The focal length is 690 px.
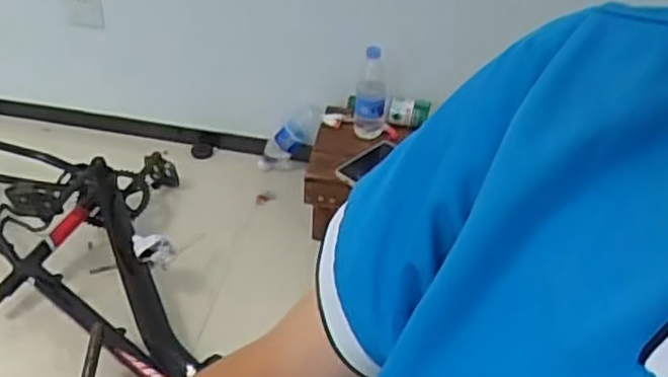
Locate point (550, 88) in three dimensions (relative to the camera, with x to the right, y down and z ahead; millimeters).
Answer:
(84, -39, 268)

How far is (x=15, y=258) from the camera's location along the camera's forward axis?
52.08 inches

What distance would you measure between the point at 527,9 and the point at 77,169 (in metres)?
1.114

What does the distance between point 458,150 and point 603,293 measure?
8.8 cm

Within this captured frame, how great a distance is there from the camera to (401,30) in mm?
1512

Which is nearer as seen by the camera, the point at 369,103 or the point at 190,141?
the point at 369,103

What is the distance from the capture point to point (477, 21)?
1.606 metres

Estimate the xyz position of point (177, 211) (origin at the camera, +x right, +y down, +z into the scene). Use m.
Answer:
(-0.361, 0.053, 1.597)

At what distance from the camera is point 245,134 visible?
5.859 feet

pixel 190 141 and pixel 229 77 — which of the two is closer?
pixel 229 77

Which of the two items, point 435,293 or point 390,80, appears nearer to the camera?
point 435,293

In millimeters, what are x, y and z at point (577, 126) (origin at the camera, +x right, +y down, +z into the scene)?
(91, -23, 257)

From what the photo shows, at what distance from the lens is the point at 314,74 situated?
1640mm

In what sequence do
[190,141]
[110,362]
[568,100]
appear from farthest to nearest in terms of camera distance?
[190,141], [110,362], [568,100]

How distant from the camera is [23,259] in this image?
4.351 ft

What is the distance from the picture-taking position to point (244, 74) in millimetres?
1599

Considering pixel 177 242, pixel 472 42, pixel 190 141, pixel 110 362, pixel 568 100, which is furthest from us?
pixel 190 141

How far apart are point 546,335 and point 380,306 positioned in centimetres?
8.8

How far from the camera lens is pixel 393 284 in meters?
0.312

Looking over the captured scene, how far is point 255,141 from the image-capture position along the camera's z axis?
1781 mm

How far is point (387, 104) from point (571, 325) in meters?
1.340

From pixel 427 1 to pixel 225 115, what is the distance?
58.1 cm

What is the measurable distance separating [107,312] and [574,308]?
1285 millimetres
